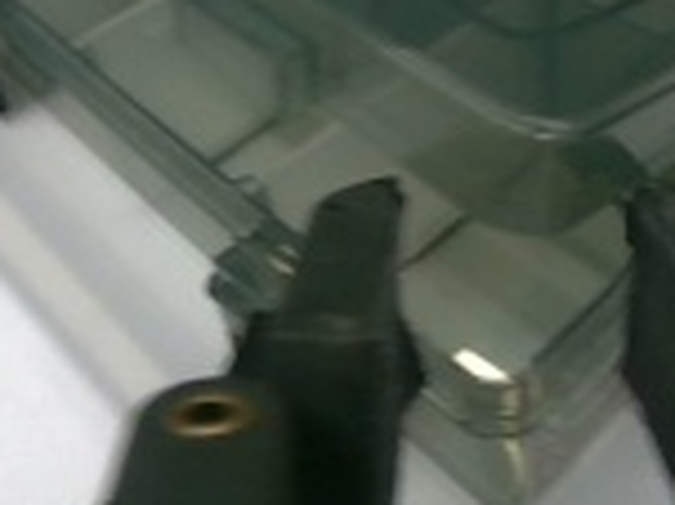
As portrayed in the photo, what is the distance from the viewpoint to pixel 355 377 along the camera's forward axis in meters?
0.07

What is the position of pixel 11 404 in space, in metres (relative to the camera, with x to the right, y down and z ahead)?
(-0.055, 0.026, 0.174)

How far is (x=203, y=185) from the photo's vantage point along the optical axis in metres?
0.13

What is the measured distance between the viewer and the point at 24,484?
0.16 meters

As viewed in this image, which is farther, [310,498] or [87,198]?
[87,198]

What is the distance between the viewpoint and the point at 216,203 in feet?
0.43

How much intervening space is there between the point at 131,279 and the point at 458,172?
0.11 m

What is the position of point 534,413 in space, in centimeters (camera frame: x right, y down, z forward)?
(2.0, 1.6, 9.8)

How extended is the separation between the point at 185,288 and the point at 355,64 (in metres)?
0.10

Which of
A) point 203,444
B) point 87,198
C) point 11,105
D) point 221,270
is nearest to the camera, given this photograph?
point 203,444

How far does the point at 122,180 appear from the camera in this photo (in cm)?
20.4

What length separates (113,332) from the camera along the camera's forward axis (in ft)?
0.59

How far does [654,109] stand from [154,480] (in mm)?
59

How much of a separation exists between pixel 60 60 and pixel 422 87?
9.9cm

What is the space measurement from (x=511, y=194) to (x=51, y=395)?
0.11 meters

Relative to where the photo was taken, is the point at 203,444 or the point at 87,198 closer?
the point at 203,444

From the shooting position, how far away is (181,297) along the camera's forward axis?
18.3 centimetres

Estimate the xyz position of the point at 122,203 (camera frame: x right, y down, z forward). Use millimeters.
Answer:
(-42, -10, 201)

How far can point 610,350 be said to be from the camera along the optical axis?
10.8 centimetres

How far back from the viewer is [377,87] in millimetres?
94

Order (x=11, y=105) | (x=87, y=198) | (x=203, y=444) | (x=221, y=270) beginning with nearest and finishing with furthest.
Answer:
(x=203, y=444) < (x=221, y=270) < (x=87, y=198) < (x=11, y=105)

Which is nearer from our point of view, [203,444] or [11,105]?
[203,444]
